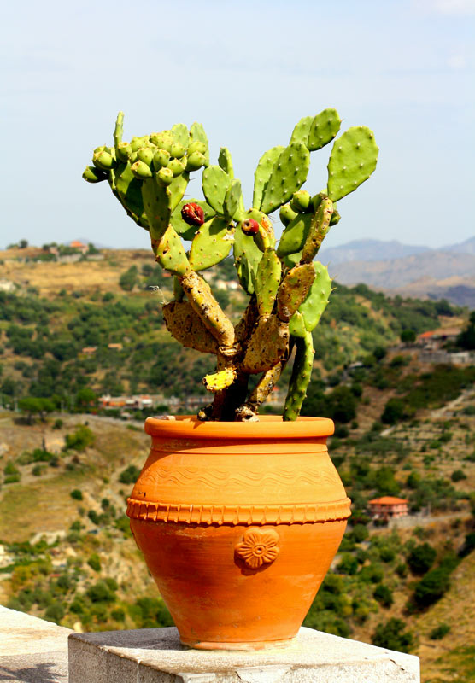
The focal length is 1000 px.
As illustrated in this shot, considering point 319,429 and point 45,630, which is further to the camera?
point 45,630

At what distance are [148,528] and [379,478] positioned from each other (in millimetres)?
49339

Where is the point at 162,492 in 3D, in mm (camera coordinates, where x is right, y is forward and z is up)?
(-235, 3127, -474)

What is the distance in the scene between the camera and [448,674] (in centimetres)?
3209

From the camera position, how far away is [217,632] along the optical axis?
3135mm

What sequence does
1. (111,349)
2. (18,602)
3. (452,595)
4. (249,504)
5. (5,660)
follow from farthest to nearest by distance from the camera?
(111,349)
(452,595)
(18,602)
(5,660)
(249,504)

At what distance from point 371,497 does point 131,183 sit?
48.7m

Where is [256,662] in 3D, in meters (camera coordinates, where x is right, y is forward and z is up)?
(0.06, 2.97, -0.96)

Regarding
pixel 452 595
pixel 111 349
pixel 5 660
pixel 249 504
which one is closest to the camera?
pixel 249 504

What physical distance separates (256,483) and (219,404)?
61 centimetres

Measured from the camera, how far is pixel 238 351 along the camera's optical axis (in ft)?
11.6

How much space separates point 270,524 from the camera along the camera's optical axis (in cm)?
300

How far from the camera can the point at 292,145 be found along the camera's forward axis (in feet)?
12.0

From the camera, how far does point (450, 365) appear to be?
6475 cm

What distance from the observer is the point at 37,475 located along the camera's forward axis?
5028 centimetres

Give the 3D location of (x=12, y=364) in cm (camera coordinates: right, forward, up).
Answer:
(-1729, 7644, -180)

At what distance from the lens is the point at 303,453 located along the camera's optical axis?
318 cm

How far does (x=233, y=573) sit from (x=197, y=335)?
38.9 inches

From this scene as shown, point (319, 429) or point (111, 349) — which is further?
point (111, 349)

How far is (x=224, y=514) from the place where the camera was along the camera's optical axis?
2.99 meters

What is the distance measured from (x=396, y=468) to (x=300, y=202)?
5099 centimetres

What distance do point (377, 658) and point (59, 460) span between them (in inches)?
2027
